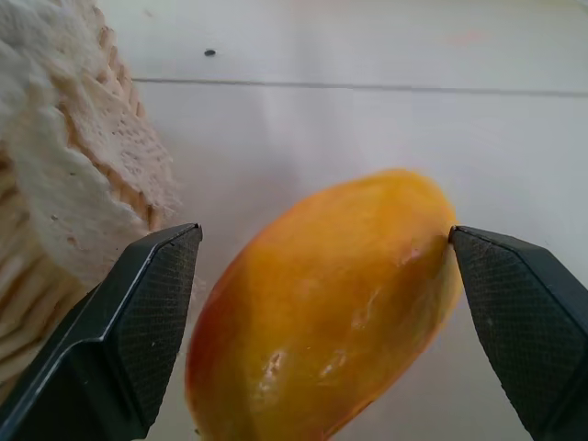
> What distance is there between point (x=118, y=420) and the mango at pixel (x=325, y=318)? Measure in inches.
approximately 1.7 in
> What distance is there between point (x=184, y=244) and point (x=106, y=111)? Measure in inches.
approximately 1.7 in
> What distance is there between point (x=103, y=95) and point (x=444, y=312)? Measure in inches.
approximately 4.2 in
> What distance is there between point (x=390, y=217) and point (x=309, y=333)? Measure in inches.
approximately 1.5 in
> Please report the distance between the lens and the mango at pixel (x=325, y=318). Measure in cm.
approximately 7.9 cm
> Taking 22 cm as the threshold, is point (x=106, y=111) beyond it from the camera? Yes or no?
no
